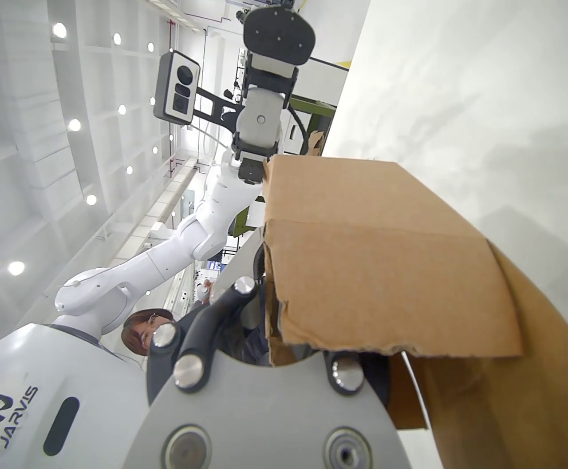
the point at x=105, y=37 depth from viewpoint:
3.96 m
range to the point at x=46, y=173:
3.53 m
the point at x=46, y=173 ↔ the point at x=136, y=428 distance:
5.20 m
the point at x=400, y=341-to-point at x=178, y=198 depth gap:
6.27 m
